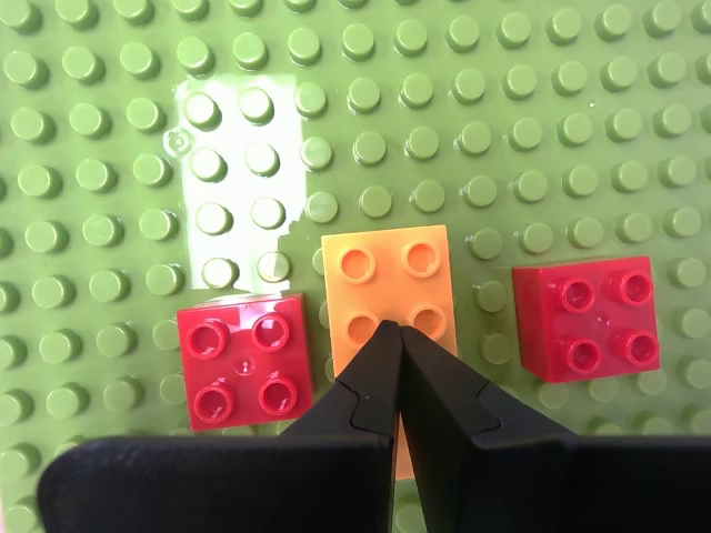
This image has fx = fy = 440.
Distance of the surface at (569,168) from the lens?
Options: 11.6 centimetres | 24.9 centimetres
11.6 centimetres
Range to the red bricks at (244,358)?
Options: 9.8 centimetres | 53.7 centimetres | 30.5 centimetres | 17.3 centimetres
9.8 centimetres
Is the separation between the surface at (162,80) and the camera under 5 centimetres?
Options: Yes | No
No
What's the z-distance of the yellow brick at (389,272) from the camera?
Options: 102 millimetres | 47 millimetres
102 millimetres
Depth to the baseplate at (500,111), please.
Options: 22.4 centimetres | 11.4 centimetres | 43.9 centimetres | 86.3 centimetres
11.4 centimetres
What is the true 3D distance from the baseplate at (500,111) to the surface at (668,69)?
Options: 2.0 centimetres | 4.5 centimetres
4.5 centimetres
